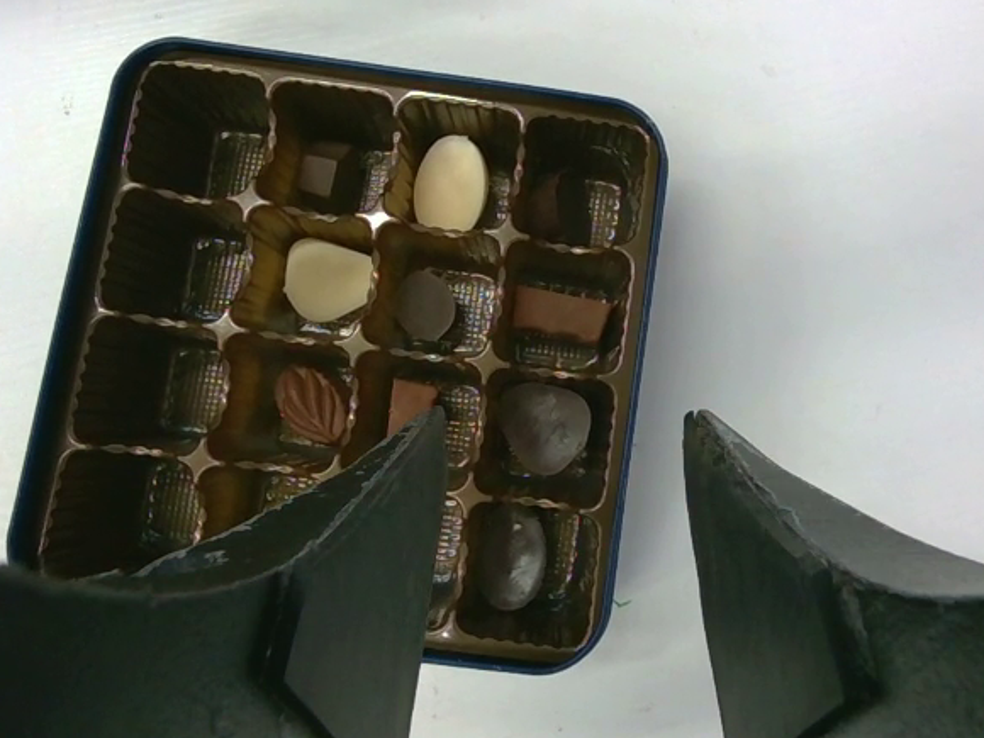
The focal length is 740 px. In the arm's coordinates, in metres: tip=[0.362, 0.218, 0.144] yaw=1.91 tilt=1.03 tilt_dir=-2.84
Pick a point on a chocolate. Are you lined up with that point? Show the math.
Chocolate: pixel (450, 182)
Spot straight below the gripper: (548, 432)
Offset right in the image ≈ -0.036 m
Offset up in the image ≈ 0.088 m
Image right, in the arm's axes = (cos(yaw), sin(yaw)) = (cos(1.91), sin(1.91)) = (-0.333, 0.943)
Image up, in the arm's axes = (-sin(yaw), cos(yaw)) = (-0.943, -0.333)
Move = offset right × image right + offset up × image up = -0.036 × (-0.333, 0.943) + 0.088 × (-0.943, -0.333) = (-0.071, -0.063) m
Goal = tip + move = (0.362, 0.218) + (-0.071, -0.063) = (0.291, 0.155) m
Length of the move = √((-0.071)² + (-0.063)²) = 0.095 m
Lined up (within 0.02 m)? 0.095 ≥ 0.02, so no
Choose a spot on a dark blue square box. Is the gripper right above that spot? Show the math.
Dark blue square box: pixel (640, 272)
Spot straight below the gripper: (548, 432)
Offset right in the image ≈ 0.028 m
Offset up in the image ≈ 0.050 m
Image right, in the arm's axes = (cos(yaw), sin(yaw)) = (cos(1.91), sin(1.91)) = (-0.333, 0.943)
Image up, in the arm's axes = (-sin(yaw), cos(yaw)) = (-0.943, -0.333)
Move = offset right × image right + offset up × image up = 0.028 × (-0.333, 0.943) + 0.050 × (-0.943, -0.333) = (-0.056, 0.010) m
Goal = tip + move = (0.362, 0.218) + (-0.056, 0.010) = (0.306, 0.228) m
Length of the move = √((-0.056)² + 0.010²) = 0.057 m
Lined up (within 0.02 m)? 0.057 ≥ 0.02, so no
